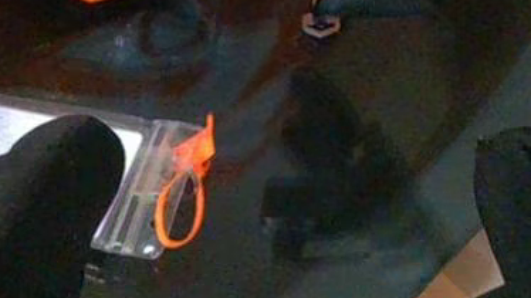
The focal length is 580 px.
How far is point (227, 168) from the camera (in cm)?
24.3
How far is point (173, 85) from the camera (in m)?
0.268
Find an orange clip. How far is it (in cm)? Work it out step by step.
Location: (192, 156)
Edges: (173, 248), (193, 136)
Size in pixels = √((193 - 173)² + (248 - 136)²) = 114 px
Real size ≈ 4.7 cm
Distance = focal length · real size / size in pixels = 580 · 4.7 / 114 = 23.9 cm
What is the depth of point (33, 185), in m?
0.072
